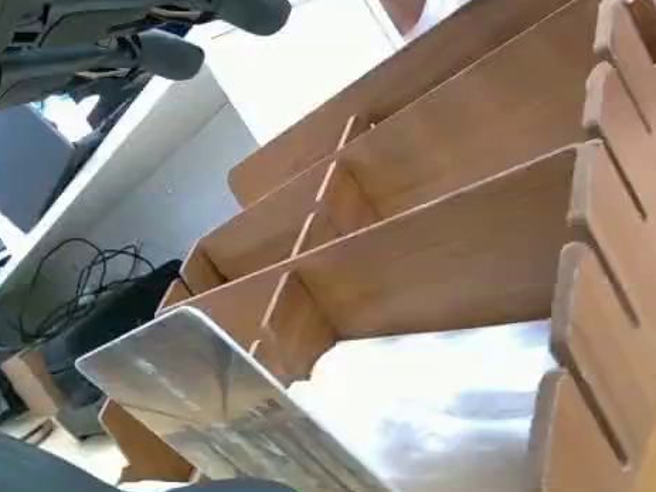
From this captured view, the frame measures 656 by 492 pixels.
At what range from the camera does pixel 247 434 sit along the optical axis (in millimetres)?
107

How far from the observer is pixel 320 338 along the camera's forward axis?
199 mm

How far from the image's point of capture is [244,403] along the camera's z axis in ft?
0.32

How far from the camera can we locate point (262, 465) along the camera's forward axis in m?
0.11

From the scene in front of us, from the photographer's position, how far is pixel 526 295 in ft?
0.54

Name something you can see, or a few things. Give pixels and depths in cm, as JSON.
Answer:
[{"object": "holder", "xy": [461, 267], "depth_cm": 16.8}, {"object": "pale glossy card", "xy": [234, 413], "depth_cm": 10.3}]

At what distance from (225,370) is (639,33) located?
145mm

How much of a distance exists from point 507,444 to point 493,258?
0.06 m

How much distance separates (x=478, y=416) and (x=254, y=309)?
3.88 inches

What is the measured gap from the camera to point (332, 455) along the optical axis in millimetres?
98

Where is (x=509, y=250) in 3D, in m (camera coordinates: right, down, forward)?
(0.045, 0.001, 0.158)

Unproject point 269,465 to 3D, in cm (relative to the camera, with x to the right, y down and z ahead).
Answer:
(-1.1, 4.0, 11.2)

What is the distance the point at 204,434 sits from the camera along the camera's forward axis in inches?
4.55

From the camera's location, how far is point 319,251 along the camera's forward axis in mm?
186
